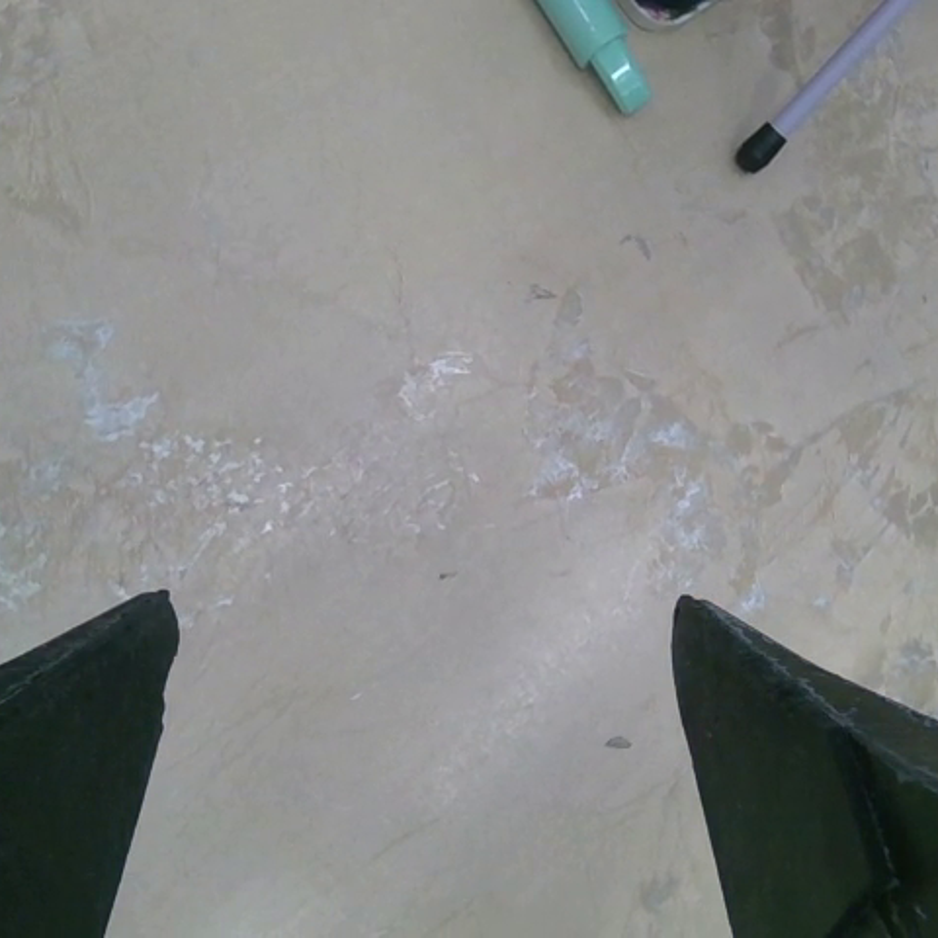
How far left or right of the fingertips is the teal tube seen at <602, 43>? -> Right 8.2 cm
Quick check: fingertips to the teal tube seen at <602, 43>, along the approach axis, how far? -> 39.5 cm
